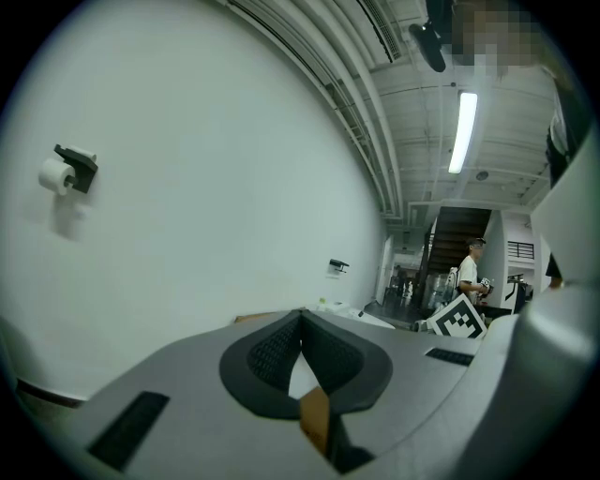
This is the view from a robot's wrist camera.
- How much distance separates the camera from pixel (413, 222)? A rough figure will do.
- 307 centimetres.
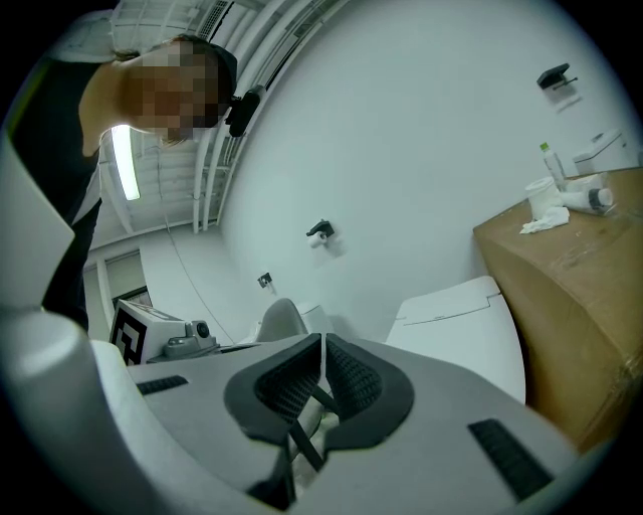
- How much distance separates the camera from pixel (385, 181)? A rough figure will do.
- 73 centimetres.
